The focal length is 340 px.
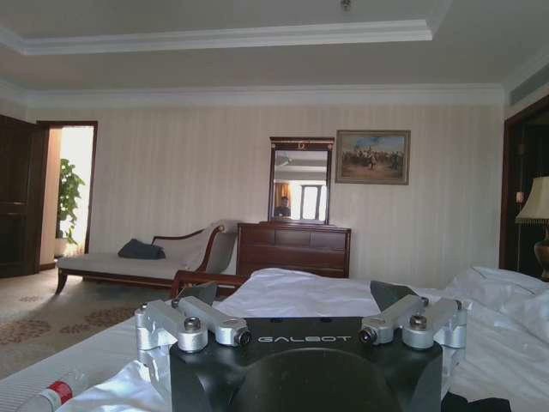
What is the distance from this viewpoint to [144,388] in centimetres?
59.3

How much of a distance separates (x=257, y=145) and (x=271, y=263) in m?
1.367

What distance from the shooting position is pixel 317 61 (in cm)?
313.6

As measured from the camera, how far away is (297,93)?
377.5 cm

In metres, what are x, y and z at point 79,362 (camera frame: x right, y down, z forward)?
(-0.603, 0.469, 1.028)

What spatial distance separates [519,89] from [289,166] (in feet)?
7.501

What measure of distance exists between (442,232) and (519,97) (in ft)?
4.700

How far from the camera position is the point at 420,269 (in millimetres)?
3472

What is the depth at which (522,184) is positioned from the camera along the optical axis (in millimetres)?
3187

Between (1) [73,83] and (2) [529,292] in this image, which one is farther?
(1) [73,83]

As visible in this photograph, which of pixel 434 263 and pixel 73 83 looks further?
pixel 73 83

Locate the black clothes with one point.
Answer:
[476, 403]

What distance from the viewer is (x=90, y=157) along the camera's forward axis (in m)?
4.562

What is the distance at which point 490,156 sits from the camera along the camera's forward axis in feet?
11.151

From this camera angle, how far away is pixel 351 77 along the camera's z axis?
345.0 centimetres

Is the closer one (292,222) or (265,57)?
(265,57)

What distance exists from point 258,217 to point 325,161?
95.8cm

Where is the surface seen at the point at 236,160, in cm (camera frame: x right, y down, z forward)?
(-45.1, -57.0, 386.3)
